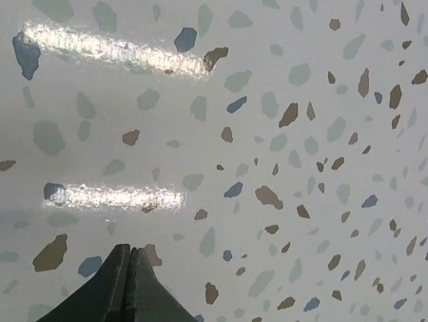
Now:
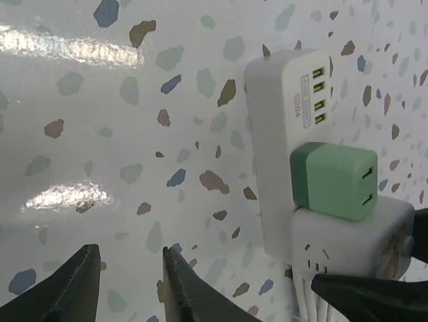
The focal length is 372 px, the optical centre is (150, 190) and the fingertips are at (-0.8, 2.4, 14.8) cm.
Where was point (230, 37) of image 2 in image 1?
[297, 64]
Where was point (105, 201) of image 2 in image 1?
[167, 204]
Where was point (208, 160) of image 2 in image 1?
[265, 176]
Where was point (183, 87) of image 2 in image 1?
[247, 107]
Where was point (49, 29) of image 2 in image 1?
[136, 53]
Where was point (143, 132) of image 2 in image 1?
[207, 146]
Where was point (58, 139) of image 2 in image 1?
[133, 147]
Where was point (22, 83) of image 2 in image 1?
[109, 97]
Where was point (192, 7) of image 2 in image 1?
[263, 36]
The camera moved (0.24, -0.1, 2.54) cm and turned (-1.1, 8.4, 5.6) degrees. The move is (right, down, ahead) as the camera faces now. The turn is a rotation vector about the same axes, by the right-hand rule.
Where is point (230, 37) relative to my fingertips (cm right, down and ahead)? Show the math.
In image 1: (297, 64)
Lens distortion: small
Corrected for the turn = (297, 64) rotated by (1.1, -8.4, -5.6) degrees = (225, 51)
Shift in y = 51 - 37 = 14 px
Pixels from centre = 51 - 190 = -139 px
Depth = (focal length * move down - pixels from centre * move ahead) / shift = (372 * (-0.1) - (-139) * 2.54) / 14 = (-37.2 - (-353.06)) / 14 = 315.86 / 14 = 22.6 cm
Right of the camera = (x - centre x) * depth / focal length = (230 - 150) * 22.6 / 372 = 4.9 cm
Down from the camera = (y - centre y) * depth / focal length = (37 - 190) * 22.6 / 372 = -9.3 cm
From the fingertips = (right, down, depth) - fingertips = (4.9, -9.3, 22.6) - (-0.8, 2.4, 14.8) = (5.7, -11.7, 7.8) cm
Is that point where the fingertips would close? no
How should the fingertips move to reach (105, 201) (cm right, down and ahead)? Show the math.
In image 1: (167, 204)
Lens distortion: small
Corrected for the turn = (167, 204) rotated by (1.1, -8.4, -5.6) degrees = (113, 198)
Shift in x = 113 - 105 = 8 px, too small to triangulate
Depth by eye ≈ 21.1 cm
Right of the camera = (x - centre x) * depth / focal length = (105 - 150) * 21.1 / 372 = -2.6 cm
Down from the camera = (y - centre y) * depth / focal length = (201 - 190) * 21.1 / 372 = 0.6 cm
From the fingertips = (right, down, depth) - fingertips = (-2.6, 0.6, 21.1) - (-0.8, 2.4, 14.8) = (-1.8, -1.8, 6.3) cm
Is that point where the fingertips would close? no
